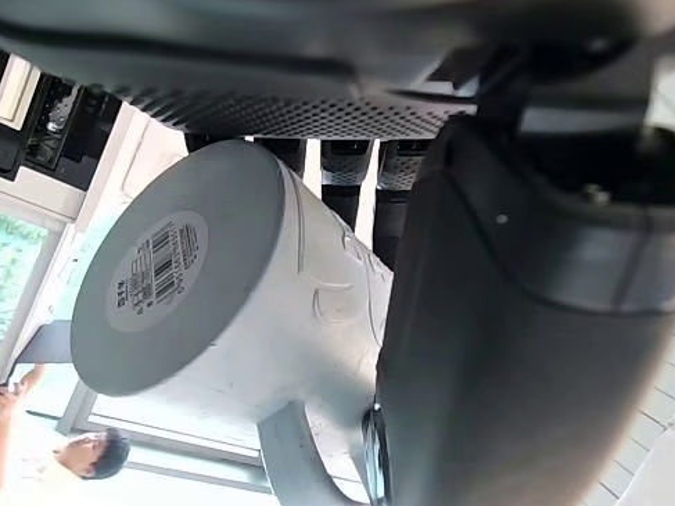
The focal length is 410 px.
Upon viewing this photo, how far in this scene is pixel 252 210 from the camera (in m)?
0.082

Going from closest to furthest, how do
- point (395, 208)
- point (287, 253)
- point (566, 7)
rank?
point (566, 7) → point (287, 253) → point (395, 208)

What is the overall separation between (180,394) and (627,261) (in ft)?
0.235

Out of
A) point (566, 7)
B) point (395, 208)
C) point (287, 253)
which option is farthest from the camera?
point (395, 208)

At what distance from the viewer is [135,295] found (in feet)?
0.293

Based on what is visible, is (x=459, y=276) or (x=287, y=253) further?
(x=287, y=253)

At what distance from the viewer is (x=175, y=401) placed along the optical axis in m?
0.077

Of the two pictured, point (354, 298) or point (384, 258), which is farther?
point (384, 258)

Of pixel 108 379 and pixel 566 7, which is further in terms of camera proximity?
pixel 108 379

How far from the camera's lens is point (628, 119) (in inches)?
1.86

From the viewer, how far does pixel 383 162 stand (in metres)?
0.132

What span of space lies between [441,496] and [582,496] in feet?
0.068

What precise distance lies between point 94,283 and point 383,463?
0.078m

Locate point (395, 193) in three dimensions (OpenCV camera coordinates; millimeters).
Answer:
(19, -20, 138)

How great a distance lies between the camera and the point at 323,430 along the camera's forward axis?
90 millimetres

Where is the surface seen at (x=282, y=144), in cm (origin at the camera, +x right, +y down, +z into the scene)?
(-1.5, -2.9, 11.1)

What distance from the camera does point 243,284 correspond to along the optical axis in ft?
0.246

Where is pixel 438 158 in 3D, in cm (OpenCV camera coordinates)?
(1.3, -1.2, 5.3)

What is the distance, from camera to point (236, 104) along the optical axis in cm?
8.2

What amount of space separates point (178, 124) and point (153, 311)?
0.041m

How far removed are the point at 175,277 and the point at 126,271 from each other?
0.018m

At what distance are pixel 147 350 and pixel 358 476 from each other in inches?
2.13

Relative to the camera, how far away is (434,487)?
2.52 inches
